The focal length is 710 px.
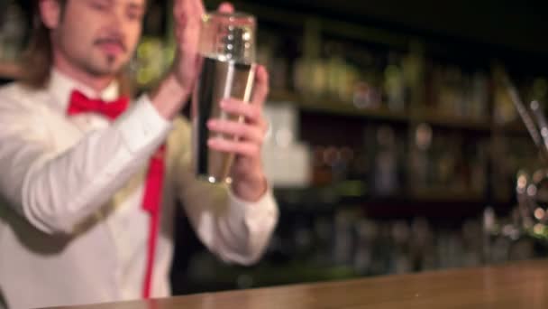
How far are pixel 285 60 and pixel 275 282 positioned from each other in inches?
39.7

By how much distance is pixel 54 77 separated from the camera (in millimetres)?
1496

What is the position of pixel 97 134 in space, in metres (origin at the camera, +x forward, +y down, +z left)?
(1.17, -0.03, 0.29)

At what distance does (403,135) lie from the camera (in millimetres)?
3816

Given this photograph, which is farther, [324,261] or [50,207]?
[324,261]

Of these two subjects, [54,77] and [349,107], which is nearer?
[54,77]

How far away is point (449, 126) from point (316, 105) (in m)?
1.05

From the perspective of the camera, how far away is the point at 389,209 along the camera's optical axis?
3.81 m

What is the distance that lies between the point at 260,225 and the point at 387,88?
2.30 m

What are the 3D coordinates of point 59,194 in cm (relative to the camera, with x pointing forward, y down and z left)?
(116, 7, 35)

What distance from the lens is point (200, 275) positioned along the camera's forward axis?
2.54m

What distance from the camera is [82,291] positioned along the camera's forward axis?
1.38 metres

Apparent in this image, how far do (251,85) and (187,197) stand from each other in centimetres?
59

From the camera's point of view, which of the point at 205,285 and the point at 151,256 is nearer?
the point at 151,256

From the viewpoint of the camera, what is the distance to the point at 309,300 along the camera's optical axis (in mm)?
807

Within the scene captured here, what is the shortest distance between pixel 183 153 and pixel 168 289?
320mm

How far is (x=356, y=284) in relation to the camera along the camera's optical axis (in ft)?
3.17

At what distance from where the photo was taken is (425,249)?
3.53m

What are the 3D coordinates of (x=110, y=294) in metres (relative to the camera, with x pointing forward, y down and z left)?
(1.41, 0.28, 0.33)

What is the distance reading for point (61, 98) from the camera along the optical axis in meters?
1.48

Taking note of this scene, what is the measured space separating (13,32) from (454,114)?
2377 mm

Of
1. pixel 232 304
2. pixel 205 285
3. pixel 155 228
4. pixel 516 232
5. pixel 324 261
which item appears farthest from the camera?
pixel 324 261

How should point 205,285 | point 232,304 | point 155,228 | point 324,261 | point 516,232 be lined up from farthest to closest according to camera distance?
point 324,261 → point 205,285 → point 155,228 → point 516,232 → point 232,304
